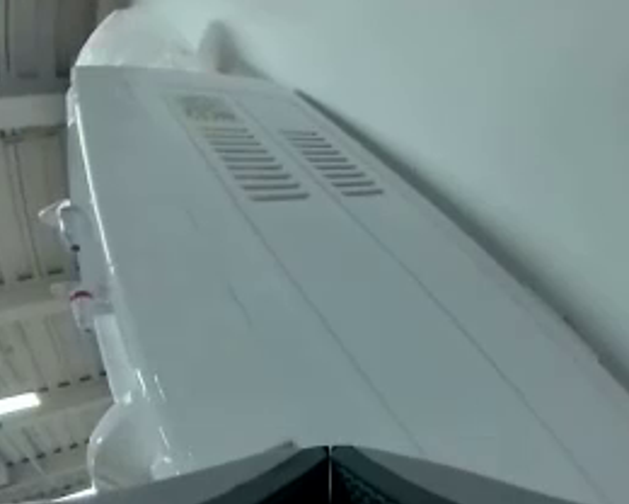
Operator: camera to the surface at (x=533, y=168) distance pls
(in millimeters) No need to be exact. Spell it out.
Robot: Two hundred fifty-six millimetres
Operator: Please compute the straight-line distance between the surface at (x=301, y=69) and the surface at (x=139, y=110). (in millimeters) No need to be exact. Spell it out.
Robot: Two hundred fifty-eight millimetres
Operator: what depth is the surface at (x=192, y=272) at
(in millimeters) No need to be exact. Spell it out.
Robot: One hundred sixty-nine millimetres
